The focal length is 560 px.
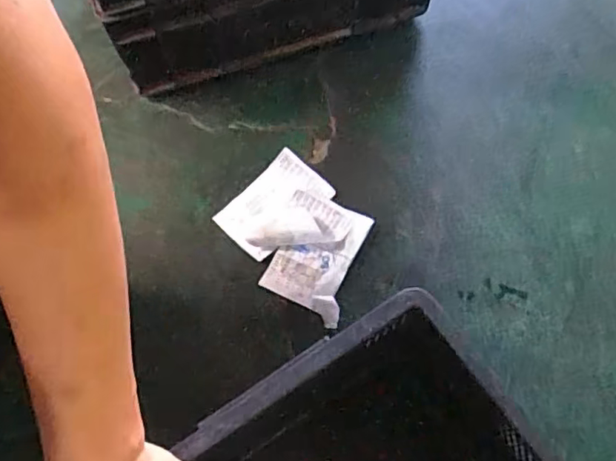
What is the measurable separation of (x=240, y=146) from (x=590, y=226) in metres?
0.341

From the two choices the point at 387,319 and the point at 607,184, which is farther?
the point at 607,184

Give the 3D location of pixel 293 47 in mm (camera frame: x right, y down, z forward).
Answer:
(-15, -193, 593)

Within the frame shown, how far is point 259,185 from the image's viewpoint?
0.541 m

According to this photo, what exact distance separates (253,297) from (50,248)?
0.907 feet

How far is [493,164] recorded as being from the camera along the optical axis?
1.808 ft

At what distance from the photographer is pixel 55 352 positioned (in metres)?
0.249

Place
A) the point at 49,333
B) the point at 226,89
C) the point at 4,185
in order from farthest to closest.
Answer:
the point at 226,89, the point at 49,333, the point at 4,185

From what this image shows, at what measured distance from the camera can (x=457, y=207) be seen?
20.94 inches

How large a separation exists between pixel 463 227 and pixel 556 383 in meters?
0.154

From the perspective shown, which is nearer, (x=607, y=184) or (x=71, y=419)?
(x=71, y=419)

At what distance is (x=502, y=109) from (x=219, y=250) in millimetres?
320

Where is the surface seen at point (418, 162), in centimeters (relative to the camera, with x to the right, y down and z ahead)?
(10.8, -6.7, 55.5)

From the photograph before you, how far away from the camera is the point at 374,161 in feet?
1.835

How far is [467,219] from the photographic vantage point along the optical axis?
0.527 metres

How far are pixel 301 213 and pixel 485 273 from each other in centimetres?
17.3

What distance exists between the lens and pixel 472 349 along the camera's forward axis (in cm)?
47.2

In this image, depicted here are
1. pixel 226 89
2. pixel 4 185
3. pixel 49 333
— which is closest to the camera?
pixel 4 185

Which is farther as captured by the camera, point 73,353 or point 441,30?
point 441,30

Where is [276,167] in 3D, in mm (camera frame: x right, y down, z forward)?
(-31, -60, 542)

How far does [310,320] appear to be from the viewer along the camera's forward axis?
490 millimetres

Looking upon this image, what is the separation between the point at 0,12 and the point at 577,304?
47.0 cm

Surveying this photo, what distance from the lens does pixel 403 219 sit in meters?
0.527
